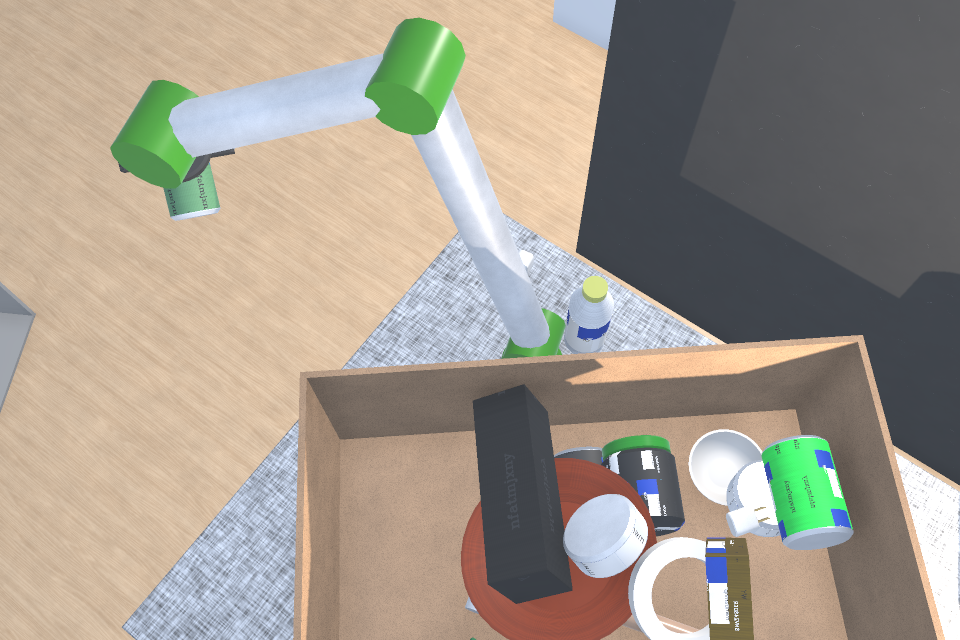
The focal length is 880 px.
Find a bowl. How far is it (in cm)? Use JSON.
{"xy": [720, 461], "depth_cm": 110.3}
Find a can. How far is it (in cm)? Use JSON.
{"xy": [806, 493], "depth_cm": 94.5}
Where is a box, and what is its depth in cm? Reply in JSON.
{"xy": [519, 497], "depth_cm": 90.6}
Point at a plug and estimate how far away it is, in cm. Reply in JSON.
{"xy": [744, 520], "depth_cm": 98.5}
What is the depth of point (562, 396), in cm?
103.4
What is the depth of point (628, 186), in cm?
166.9
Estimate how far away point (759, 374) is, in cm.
100.9
